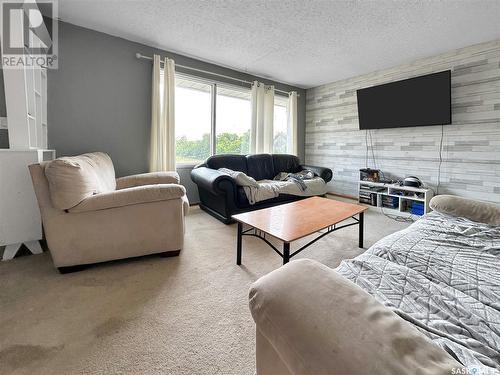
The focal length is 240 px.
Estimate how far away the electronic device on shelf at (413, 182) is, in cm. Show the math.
Endpoints: (402, 181), (422, 183)
True span ≈ 28.5 cm
Span in pixels = √((422 − 402)² + (183 − 181)²) = 20 px
Depth = focal length × true span / span in pixels = 240 × 28.5 / 20 = 342.0 cm
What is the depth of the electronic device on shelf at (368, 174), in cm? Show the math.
Endpoints: (359, 173), (380, 175)
True span ≈ 34.2 cm
Span in pixels = √((380 − 359)² + (175 − 173)²) = 21 px
Depth = focal length × true span / span in pixels = 240 × 34.2 / 21 = 390.9 cm
